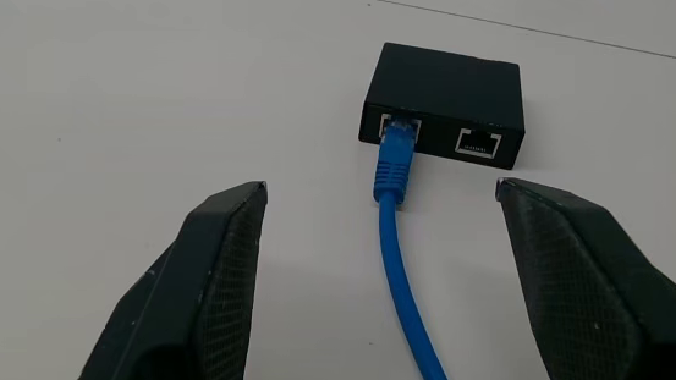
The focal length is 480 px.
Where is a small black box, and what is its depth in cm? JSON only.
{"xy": [460, 100], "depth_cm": 17.4}
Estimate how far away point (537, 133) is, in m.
0.192
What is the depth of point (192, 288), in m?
0.064
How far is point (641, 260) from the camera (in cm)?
6.7
